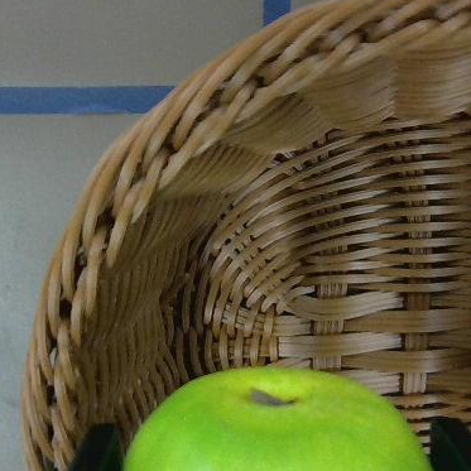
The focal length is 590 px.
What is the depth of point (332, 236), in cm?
21.1
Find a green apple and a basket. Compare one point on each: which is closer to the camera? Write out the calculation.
Green apple: pixel (260, 450), depth ≈ 13.0 cm
Basket: pixel (370, 198), depth ≈ 20.7 cm
Compare the depths: 13.0 < 20.7
Closer: green apple
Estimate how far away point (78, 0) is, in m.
0.207
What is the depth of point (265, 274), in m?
0.214
